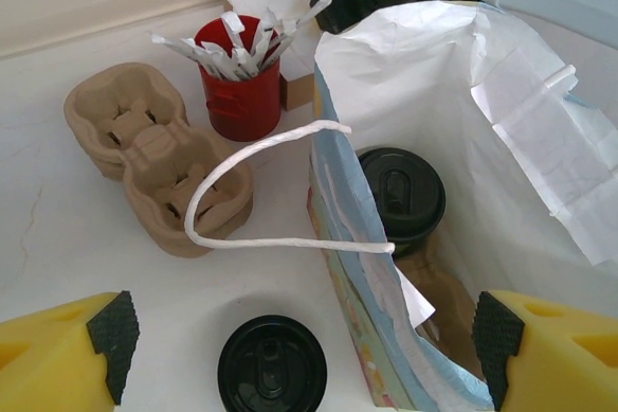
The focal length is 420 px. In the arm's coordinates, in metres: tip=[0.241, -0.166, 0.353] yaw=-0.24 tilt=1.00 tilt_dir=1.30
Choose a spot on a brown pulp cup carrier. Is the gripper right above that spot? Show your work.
Brown pulp cup carrier: at (124, 114)
Where the gripper would land: (288, 386)
Error right in the image ≈ -0.182 m
Error up in the image ≈ 0.262 m
Image right, in the arm's axes = (cos(yaw), sin(yaw)) = (cos(-0.24), sin(-0.24)) = (0.971, -0.238)
Image up, in the arm's axes = (-sin(yaw), cos(yaw)) = (0.238, 0.971)
Move = error right × image right + error up × image up = -0.182 × (0.971, -0.238) + 0.262 × (0.238, 0.971) = (-0.114, 0.298) m
Goal = tip + move = (0.241, -0.166) + (-0.114, 0.298) = (0.127, 0.132) m
Distance to move = √((-0.114)² + 0.298²) = 0.319 m
Lined up (within 0.02 m)? 0.319 ≥ 0.02, so no
